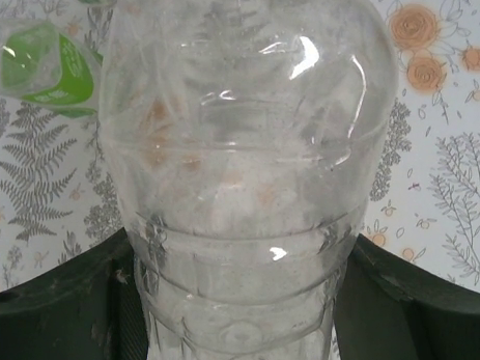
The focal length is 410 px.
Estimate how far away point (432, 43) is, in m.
0.332
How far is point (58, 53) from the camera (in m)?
0.307
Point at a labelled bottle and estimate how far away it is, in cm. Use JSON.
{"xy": [32, 63], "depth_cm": 29.2}
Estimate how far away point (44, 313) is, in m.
0.066
